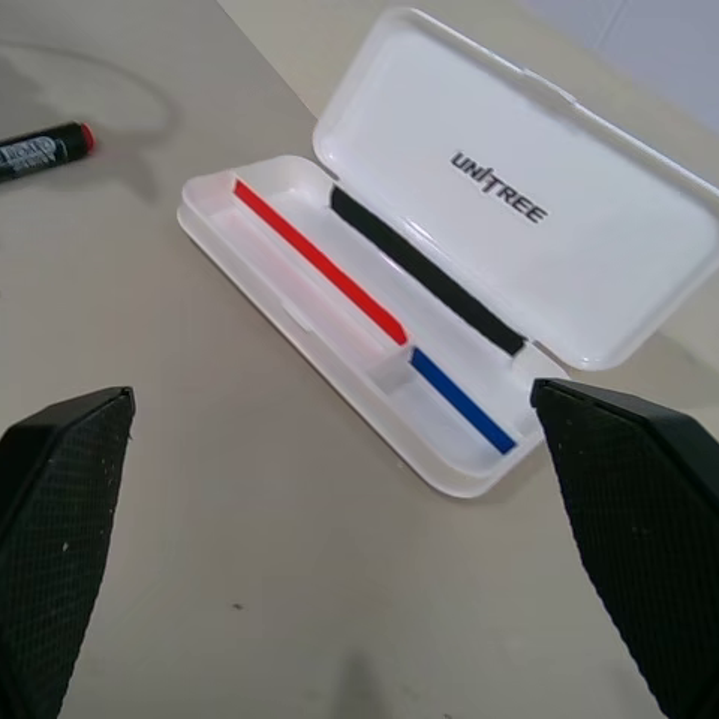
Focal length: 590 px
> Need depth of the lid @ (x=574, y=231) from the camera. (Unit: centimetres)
Roughly 27.2 centimetres.
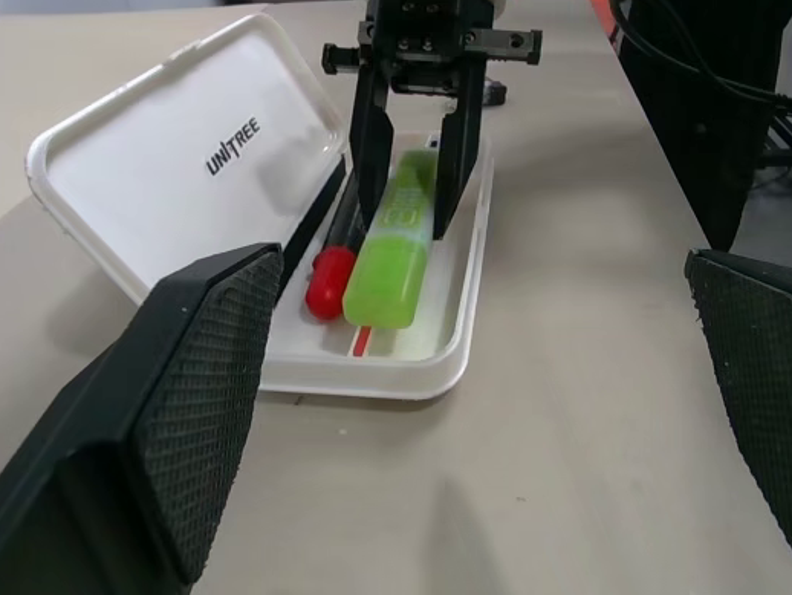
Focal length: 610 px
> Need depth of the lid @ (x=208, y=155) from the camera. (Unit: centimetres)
Roughly 26.3 centimetres.
